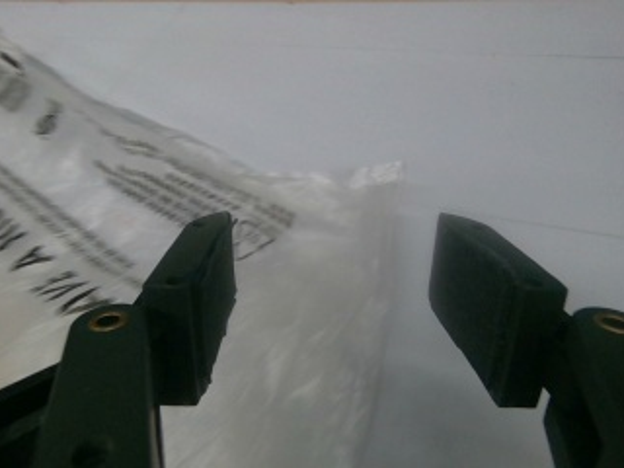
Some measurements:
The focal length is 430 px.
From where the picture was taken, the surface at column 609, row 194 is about 155 millimetres away.
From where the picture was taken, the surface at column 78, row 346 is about 62 millimetres away.
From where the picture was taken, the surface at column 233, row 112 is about 200 millimetres away.
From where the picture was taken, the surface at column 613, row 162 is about 162 millimetres away.
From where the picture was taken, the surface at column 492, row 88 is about 192 millimetres away.
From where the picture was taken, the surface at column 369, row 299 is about 138 millimetres away.
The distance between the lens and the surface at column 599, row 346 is 65 millimetres.
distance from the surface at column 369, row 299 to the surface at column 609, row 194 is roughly 97 millimetres
